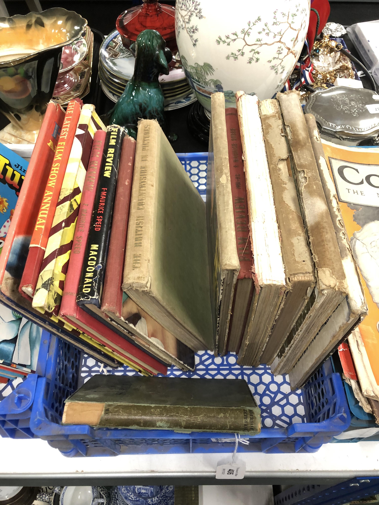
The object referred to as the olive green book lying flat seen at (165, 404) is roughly 0.239 m long.
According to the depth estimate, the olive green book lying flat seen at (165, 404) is 0.486 m from the camera.
